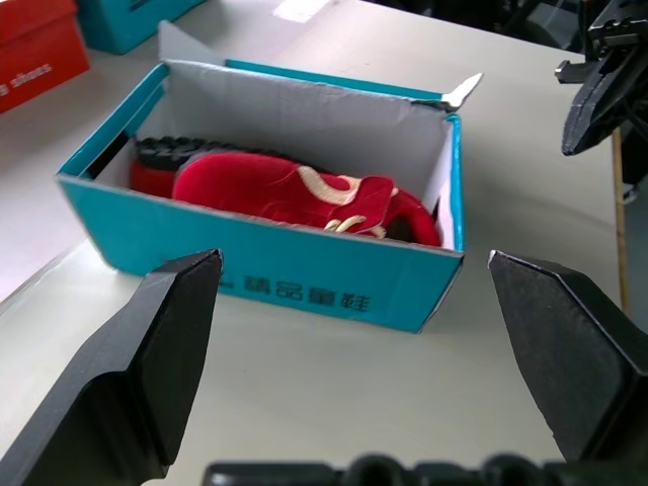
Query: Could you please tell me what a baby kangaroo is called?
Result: A joey
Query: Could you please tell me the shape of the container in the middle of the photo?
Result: Rectangular, like a shoebox
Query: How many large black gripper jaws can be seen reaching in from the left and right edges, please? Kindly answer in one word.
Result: Two
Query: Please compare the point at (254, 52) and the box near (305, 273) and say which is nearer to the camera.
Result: Of the two, the point at (254, 52) and the box near (305, 273), the one nearest the camera is the box near (305, 273).
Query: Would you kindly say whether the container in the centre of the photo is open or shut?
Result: It is open at the top.
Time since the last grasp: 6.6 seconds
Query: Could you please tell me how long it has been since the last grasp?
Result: It has been 6.6 seconds since the last grasp.
